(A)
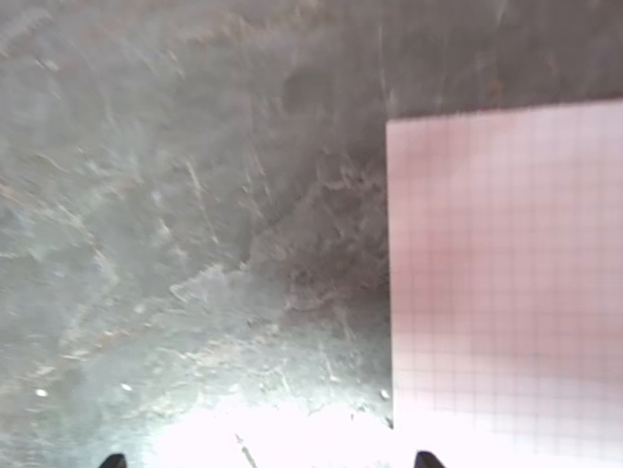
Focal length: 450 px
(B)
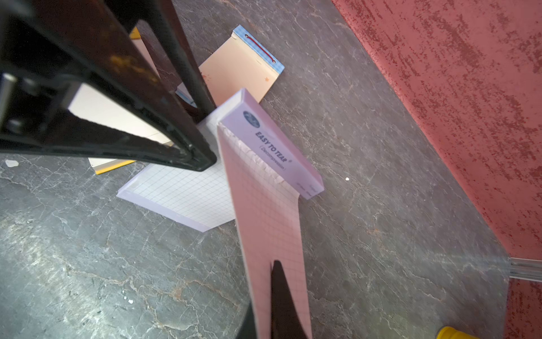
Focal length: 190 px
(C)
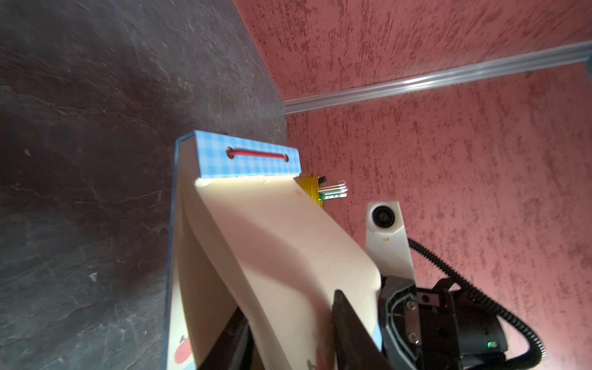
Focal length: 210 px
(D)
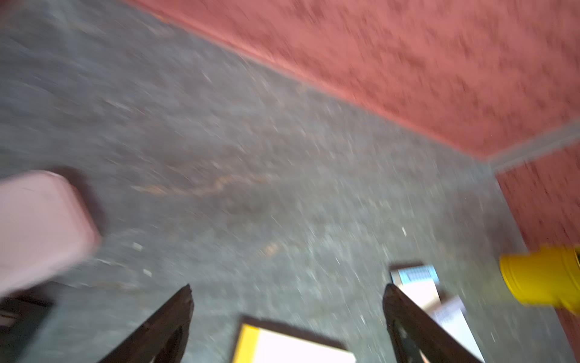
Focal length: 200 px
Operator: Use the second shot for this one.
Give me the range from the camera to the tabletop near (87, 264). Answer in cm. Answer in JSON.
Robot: {"answer_cm": 17.4}
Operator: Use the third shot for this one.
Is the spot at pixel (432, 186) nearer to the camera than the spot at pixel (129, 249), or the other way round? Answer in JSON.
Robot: {"answer": "spot at pixel (129, 249)"}
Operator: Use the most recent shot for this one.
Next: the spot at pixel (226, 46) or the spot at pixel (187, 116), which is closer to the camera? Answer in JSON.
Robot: {"answer": "spot at pixel (187, 116)"}
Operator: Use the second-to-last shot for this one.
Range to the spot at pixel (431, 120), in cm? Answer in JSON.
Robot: {"answer_cm": 70.7}
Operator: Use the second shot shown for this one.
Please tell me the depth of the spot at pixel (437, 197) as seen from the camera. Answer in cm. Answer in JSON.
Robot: {"answer_cm": 41.8}
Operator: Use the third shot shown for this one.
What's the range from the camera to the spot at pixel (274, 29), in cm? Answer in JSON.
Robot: {"answer_cm": 49.6}
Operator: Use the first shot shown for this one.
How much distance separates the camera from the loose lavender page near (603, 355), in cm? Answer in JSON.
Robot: {"answer_cm": 12.2}
